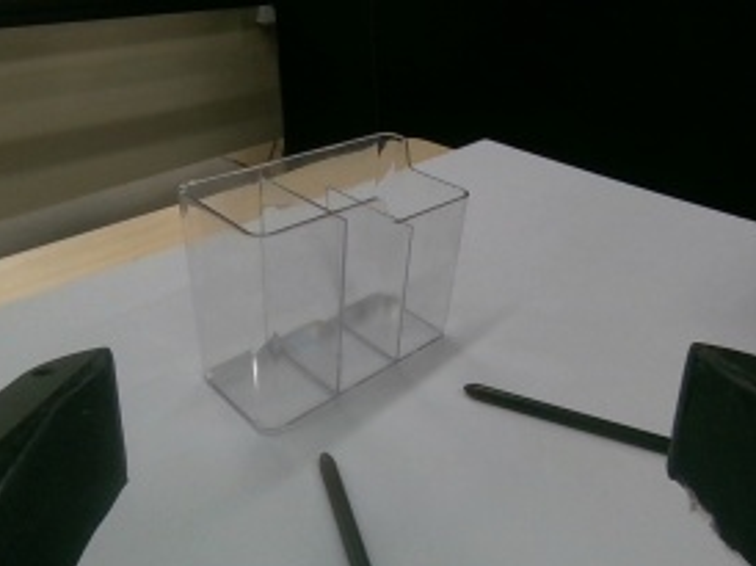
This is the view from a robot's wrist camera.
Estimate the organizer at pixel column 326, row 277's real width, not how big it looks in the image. The organizer at pixel column 326, row 277: about 5.2 inches.
